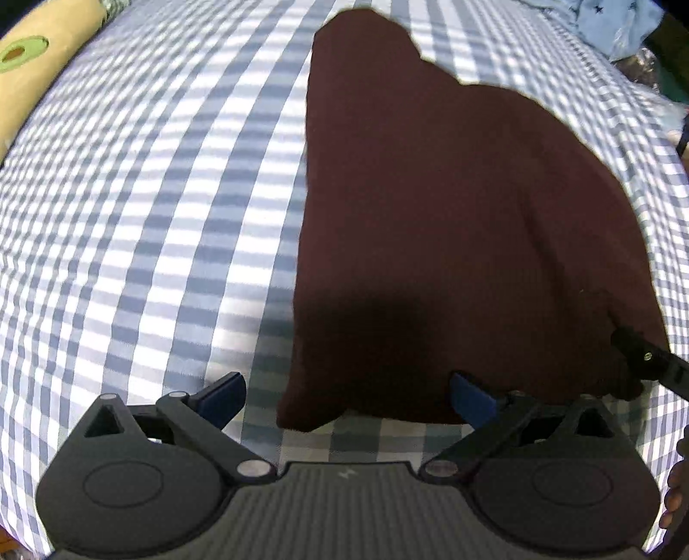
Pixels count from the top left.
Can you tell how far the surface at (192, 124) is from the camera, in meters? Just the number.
0.262

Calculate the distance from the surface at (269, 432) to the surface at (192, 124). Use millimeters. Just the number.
295

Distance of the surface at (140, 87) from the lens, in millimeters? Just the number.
278

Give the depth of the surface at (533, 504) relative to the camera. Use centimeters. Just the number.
4.3

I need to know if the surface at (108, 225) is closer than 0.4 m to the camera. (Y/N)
Y.

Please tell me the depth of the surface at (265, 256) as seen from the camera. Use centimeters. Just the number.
23.4

